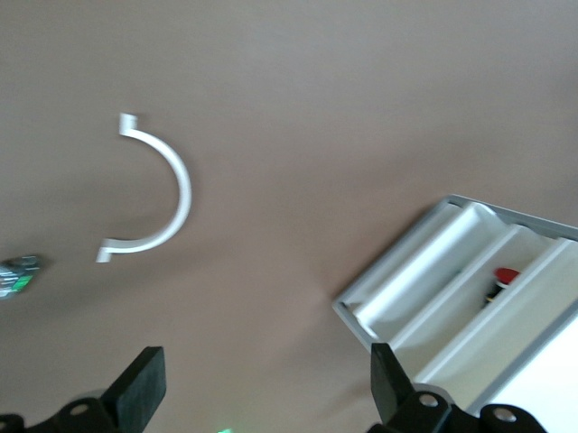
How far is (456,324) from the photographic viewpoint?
48.4 centimetres

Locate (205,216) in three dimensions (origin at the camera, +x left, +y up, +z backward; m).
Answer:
(0.123, 0.006, -0.499)

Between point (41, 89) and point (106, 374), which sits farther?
point (106, 374)

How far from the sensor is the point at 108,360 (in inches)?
20.49

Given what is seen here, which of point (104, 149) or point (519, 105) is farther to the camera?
point (519, 105)

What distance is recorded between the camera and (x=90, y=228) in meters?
0.459

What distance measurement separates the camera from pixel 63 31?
1.282ft

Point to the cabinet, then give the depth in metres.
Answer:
(461, 302), 0.476 metres

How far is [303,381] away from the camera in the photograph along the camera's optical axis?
642mm

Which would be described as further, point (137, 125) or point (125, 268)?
point (125, 268)

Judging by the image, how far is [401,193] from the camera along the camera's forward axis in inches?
23.00

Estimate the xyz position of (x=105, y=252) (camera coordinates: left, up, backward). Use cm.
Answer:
(24.6, -4.2, -45.9)

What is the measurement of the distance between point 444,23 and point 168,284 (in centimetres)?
56.7

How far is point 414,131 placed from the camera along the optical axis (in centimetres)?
55.7

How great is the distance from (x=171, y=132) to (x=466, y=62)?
1.523 ft

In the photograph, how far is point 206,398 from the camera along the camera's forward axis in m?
0.591

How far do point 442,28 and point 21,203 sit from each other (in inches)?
24.71

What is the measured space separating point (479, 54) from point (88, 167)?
1.965 ft
